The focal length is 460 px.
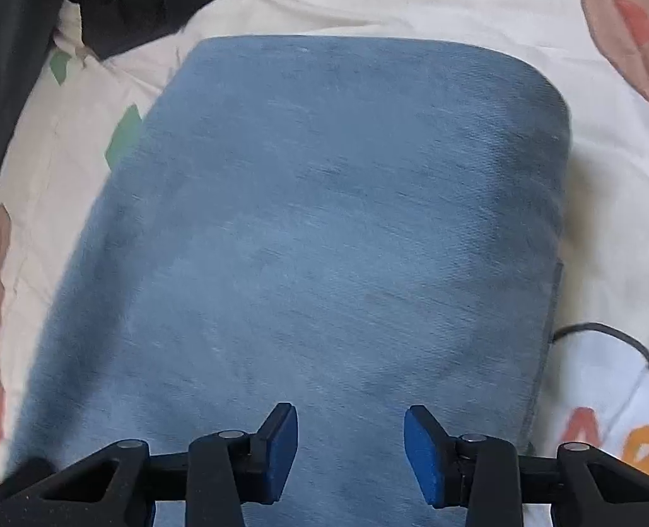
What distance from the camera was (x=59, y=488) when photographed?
0.210ft

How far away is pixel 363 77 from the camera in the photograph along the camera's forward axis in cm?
16.8

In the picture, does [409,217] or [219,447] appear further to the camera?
[409,217]

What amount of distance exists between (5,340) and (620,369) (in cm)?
48.1

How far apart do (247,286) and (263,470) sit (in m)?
0.12

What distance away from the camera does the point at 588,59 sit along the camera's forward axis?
0.22m

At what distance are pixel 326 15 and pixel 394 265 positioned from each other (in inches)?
8.76

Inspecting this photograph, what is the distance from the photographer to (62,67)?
40.6 cm

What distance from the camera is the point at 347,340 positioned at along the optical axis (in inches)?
5.82

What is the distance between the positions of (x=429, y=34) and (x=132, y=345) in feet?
0.78

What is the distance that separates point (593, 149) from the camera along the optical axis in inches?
8.30

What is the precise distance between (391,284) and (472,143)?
5.4 centimetres

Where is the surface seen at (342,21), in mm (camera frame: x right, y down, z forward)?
(9, -162, 285)

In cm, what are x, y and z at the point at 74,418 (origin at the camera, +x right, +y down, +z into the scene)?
(-11.4, 6.7, 18.2)

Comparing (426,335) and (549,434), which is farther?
(549,434)

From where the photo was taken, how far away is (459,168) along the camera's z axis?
147mm

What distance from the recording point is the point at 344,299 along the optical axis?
0.496 ft

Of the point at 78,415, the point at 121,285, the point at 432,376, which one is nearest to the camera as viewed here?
the point at 432,376

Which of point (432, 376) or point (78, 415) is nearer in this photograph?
point (432, 376)

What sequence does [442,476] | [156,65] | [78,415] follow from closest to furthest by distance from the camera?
[442,476], [78,415], [156,65]

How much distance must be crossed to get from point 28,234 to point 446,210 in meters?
0.39

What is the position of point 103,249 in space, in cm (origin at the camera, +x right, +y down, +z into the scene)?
(-11.6, -0.9, 22.8)

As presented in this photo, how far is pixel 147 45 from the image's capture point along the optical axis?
1.140ft
